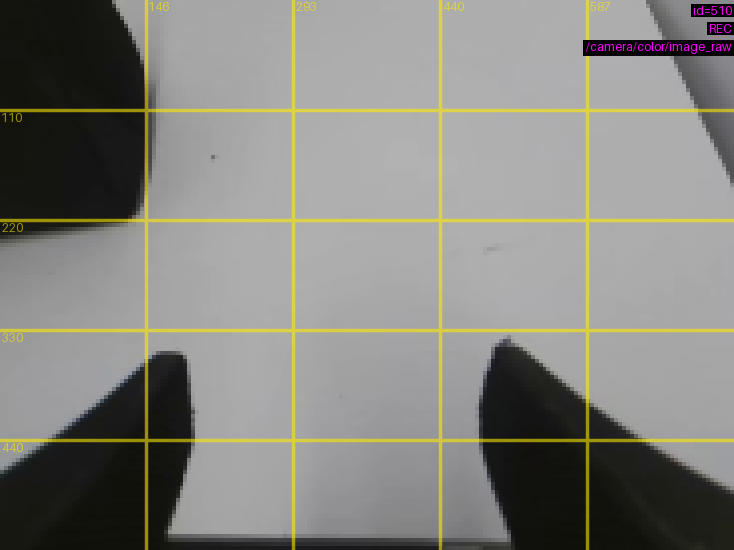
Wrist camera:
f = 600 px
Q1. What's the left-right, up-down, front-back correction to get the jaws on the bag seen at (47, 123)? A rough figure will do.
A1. left 17 centimeters, up 0 centimeters, forward 27 centimeters

